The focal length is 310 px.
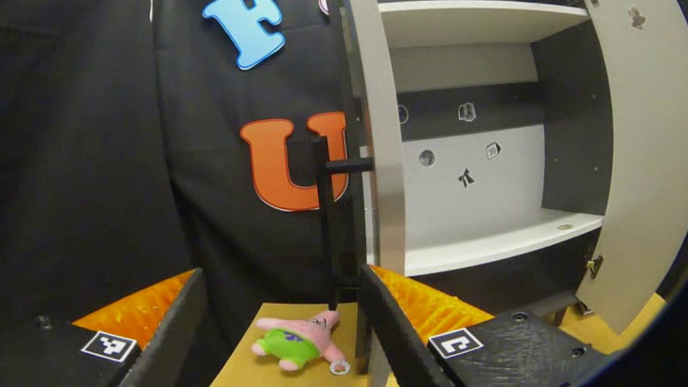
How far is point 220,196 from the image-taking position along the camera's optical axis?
766mm

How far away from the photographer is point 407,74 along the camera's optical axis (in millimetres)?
542

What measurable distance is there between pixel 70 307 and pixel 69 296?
1.37 inches

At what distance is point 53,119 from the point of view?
40.8 cm

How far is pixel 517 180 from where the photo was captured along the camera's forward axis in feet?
1.994

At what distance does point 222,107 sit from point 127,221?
43.4cm

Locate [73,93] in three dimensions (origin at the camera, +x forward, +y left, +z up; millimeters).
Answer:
(447, 612, 234)

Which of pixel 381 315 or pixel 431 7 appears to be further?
pixel 431 7

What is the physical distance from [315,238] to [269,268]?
0.559 feet

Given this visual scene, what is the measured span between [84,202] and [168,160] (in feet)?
0.948

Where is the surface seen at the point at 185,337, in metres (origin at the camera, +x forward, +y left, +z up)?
(0.100, 0.060, -0.071)

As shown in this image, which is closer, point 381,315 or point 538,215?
point 381,315

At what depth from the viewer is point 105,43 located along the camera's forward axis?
504 millimetres

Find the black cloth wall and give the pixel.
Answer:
(8, 129)

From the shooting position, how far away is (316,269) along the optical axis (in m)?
0.827

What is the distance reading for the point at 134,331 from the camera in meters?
0.077

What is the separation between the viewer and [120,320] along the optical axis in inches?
3.17

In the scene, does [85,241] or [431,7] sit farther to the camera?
[85,241]
